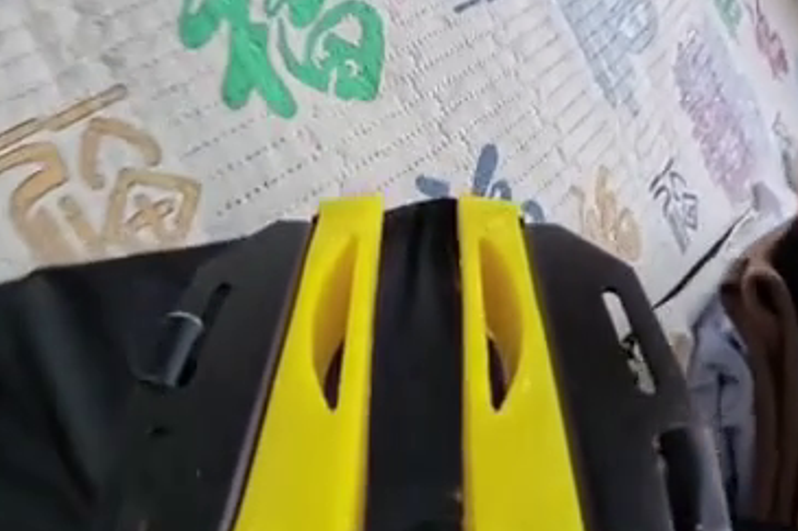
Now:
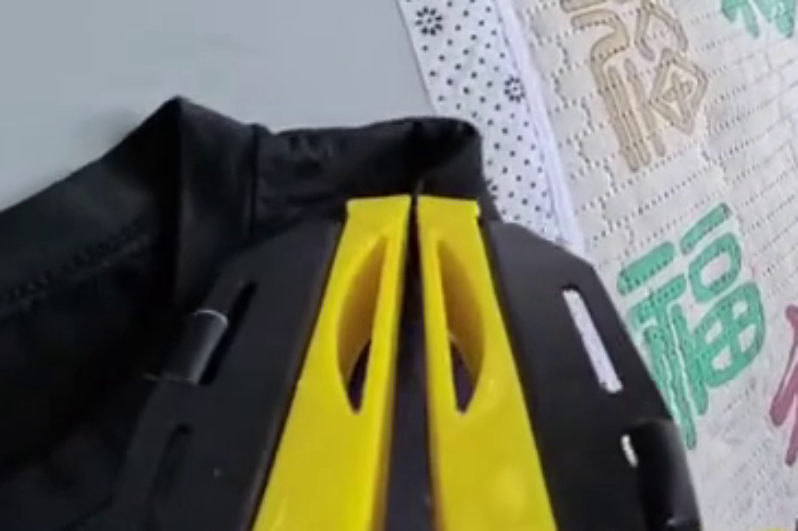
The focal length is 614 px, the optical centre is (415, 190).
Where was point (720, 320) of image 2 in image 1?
hidden
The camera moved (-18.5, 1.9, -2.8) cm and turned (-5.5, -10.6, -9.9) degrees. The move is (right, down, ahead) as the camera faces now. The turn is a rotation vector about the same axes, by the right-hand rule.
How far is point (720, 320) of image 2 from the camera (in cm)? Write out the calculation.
Match in image 1: hidden, so can't triangulate
Depth by eye ≈ 27.9 cm
